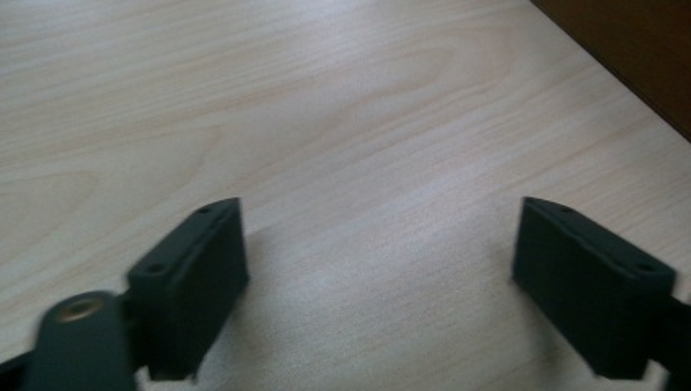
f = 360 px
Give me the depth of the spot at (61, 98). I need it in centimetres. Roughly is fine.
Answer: 13 cm from the camera.
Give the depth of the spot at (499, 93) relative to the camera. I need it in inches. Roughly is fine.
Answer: That's 5 in.
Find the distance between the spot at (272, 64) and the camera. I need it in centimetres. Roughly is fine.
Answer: The camera is 15 cm from the spot at (272, 64).
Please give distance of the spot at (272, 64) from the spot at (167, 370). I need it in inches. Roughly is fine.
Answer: About 5 in, straight-line.
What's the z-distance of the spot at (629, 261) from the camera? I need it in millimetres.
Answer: 62 mm from the camera.
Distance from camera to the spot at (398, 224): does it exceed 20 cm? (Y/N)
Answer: N
